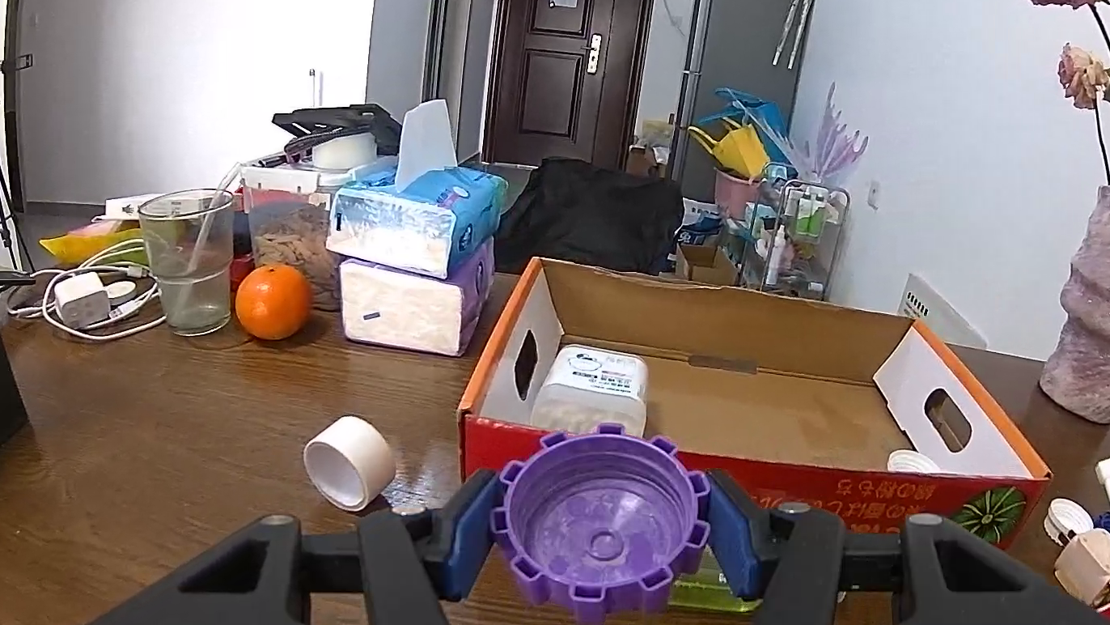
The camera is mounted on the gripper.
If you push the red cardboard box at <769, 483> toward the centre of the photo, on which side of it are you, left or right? Right.
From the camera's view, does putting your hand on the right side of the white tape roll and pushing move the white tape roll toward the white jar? No.
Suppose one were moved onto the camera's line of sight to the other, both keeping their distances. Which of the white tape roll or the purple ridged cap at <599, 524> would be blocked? The white tape roll.
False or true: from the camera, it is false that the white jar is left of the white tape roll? True.
